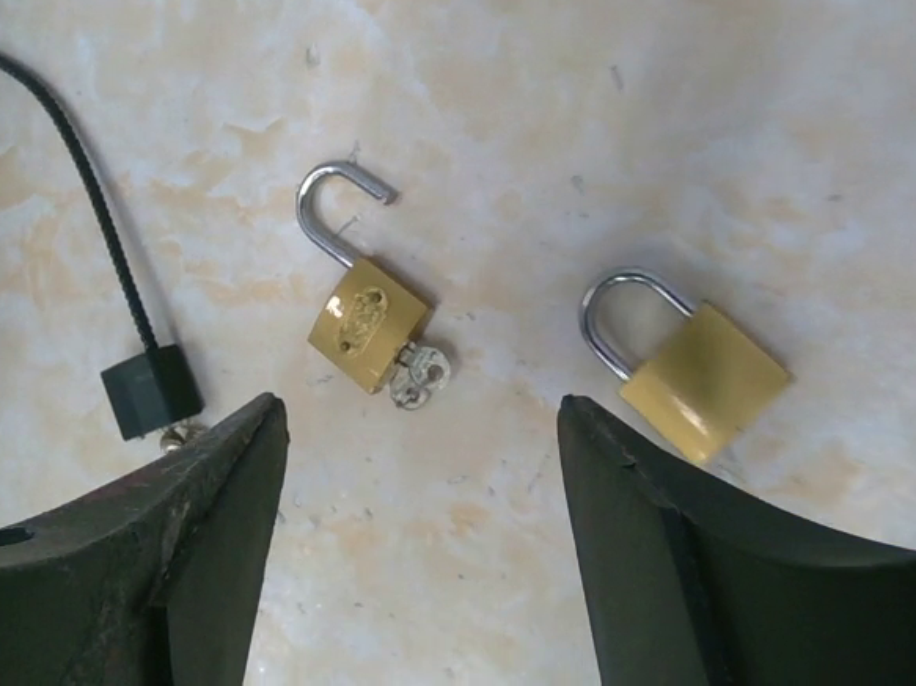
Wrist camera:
> What's the horizontal offset of the brass padlock near 701,388 from the tool tip in this view in inches?
right 2.9
> What distance is the brass padlock near 701,388 from the camera at in inches?
7.3
